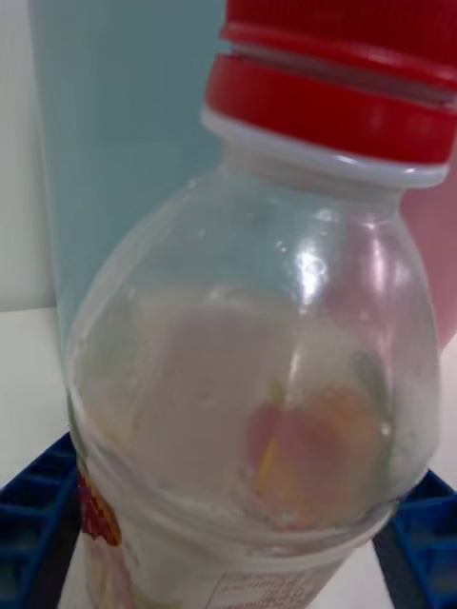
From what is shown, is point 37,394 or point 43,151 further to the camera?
point 37,394

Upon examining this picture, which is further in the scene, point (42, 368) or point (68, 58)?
point (42, 368)

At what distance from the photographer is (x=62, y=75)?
12.2cm

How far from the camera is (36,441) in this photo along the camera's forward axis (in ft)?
0.67

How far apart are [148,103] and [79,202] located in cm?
5.3

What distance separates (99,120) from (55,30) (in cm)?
2.9

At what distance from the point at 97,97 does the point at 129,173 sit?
24 mm

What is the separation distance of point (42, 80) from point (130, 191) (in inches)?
2.08

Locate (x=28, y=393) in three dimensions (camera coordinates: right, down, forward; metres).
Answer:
(-0.122, 0.053, 0.228)

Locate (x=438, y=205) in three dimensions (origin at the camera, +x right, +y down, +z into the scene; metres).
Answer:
(0.118, -0.057, 0.208)

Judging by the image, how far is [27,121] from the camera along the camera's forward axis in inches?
8.82

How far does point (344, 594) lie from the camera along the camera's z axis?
0.561 feet

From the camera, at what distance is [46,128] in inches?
5.74

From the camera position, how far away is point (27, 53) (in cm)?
20.6

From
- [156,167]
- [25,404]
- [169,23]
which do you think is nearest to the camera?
[169,23]

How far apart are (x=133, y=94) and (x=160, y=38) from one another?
1.7cm

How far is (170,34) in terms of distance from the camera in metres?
0.10

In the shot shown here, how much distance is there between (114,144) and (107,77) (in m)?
0.02

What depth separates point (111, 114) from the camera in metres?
0.12

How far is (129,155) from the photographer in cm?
12.4

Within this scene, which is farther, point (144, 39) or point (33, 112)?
point (33, 112)

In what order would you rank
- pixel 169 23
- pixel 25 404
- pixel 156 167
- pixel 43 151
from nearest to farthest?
pixel 169 23, pixel 156 167, pixel 43 151, pixel 25 404

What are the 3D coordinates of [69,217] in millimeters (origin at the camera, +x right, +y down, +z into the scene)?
(-65, -37, 155)
